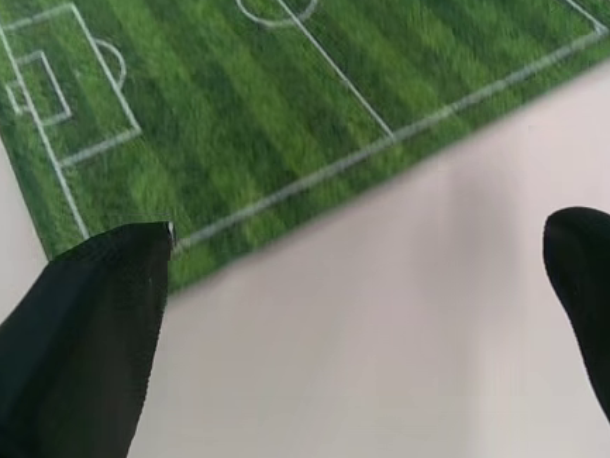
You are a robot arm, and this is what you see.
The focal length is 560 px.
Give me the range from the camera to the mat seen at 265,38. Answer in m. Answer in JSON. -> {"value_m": 0.205}
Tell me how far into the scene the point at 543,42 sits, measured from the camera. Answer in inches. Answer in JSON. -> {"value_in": 7.8}
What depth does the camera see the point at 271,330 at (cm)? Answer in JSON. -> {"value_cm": 15.2}
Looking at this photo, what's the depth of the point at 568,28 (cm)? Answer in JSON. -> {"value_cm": 20.0}
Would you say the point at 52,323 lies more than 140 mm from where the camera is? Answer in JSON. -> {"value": false}
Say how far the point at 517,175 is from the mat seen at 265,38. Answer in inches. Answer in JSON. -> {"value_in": 4.1}
